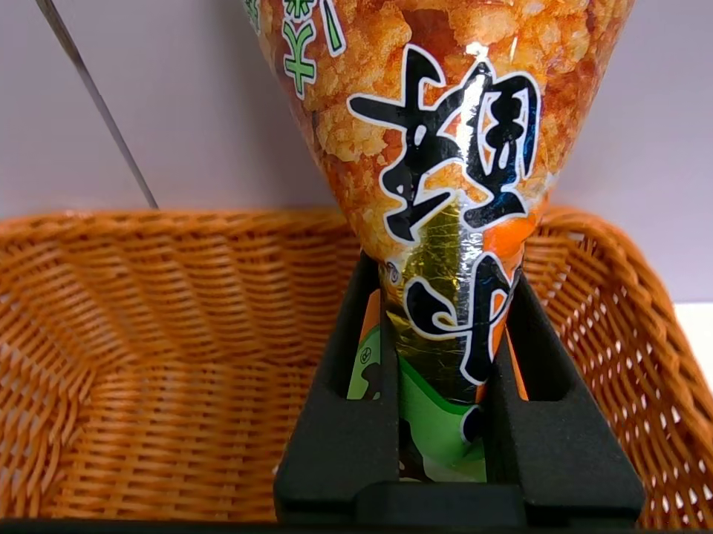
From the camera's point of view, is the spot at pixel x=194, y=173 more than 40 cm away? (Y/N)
N
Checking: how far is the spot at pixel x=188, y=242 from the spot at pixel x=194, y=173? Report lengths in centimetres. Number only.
3.0
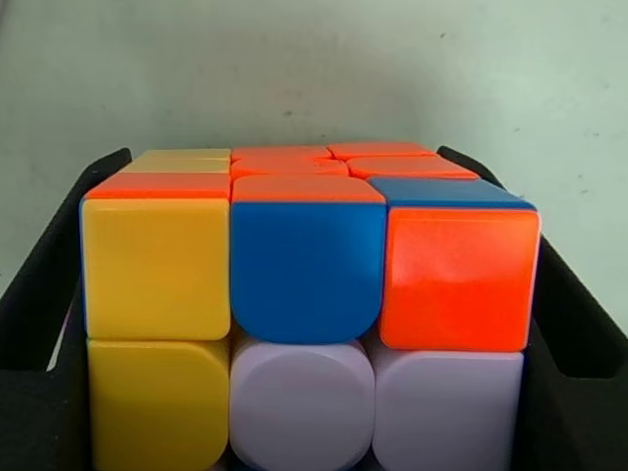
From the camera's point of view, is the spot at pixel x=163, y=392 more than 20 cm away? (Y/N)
N
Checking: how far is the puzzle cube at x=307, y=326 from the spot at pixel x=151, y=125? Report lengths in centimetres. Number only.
7.3
